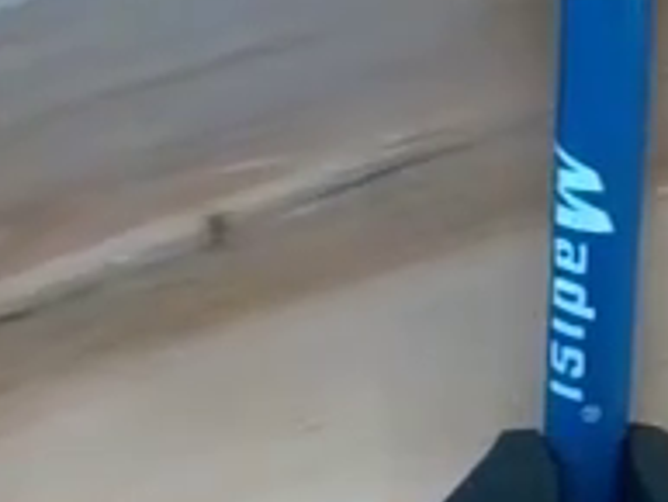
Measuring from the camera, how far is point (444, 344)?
0.359 ft

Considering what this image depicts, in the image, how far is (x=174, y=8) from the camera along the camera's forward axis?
109mm

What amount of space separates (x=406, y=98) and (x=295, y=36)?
0.012m

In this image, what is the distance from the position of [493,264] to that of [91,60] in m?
0.043

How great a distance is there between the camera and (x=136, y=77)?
111 mm

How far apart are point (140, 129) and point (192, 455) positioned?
0.111ft

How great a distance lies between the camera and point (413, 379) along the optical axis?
111 mm

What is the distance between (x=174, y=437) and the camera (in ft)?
0.391

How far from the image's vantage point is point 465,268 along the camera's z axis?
4.22 inches

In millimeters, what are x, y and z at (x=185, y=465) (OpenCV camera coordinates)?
(-15, 22, 120)

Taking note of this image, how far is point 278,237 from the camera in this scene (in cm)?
11.1

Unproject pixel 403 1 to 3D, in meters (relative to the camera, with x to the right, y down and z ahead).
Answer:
(0.007, -0.023, 0.103)

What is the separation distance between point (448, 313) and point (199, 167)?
0.091 feet

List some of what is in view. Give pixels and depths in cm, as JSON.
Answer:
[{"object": "blue crayon", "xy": [583, 212], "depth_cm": 9.7}]

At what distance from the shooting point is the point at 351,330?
0.366ft
